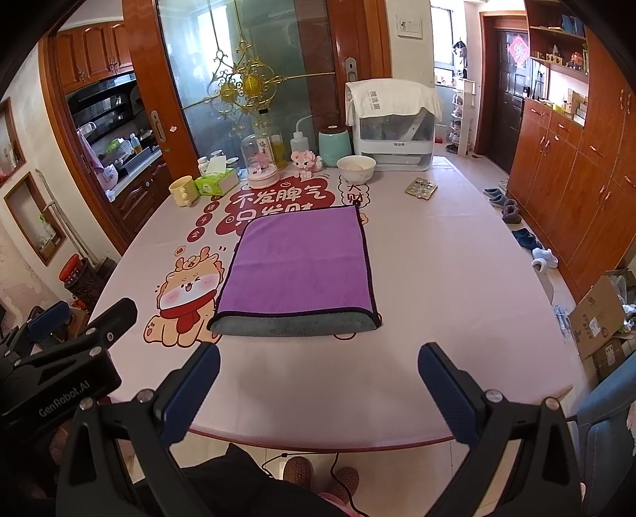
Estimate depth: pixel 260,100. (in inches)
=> 27.3 in
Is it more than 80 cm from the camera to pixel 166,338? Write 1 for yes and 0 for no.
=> 0
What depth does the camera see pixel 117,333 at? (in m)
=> 0.101 m
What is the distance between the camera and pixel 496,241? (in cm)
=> 46.8 cm
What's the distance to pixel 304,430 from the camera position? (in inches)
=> 11.3 in
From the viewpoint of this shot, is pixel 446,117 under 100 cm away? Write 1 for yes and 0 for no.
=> 0
